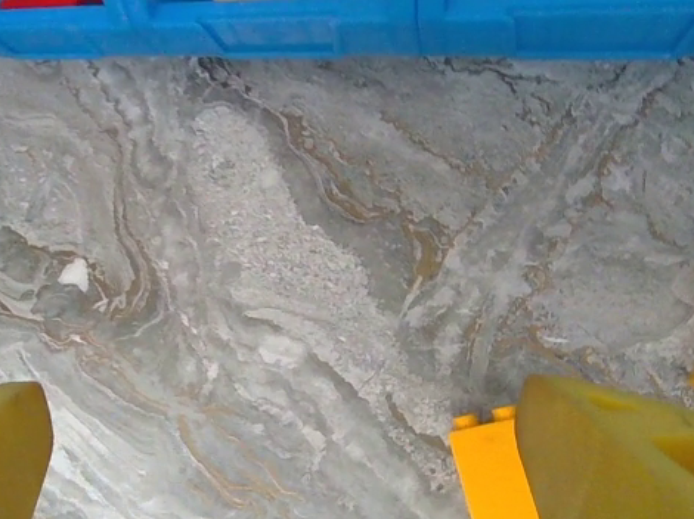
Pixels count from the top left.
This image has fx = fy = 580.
### How should I move — left/right, up/down — so the gripper aims at the bin at (291, 28)? [metres]
0.007 m right, 0.021 m up.

### Distance and direction, both horizontal and vertical, from the gripper's aim to the orange brick at (490, 476)? [metres]
0.078 m right, 0.115 m down.

### What's the forward offset of the bin at (291, 28) from the fingertips along the tool axis? [metres]
0.228 m.

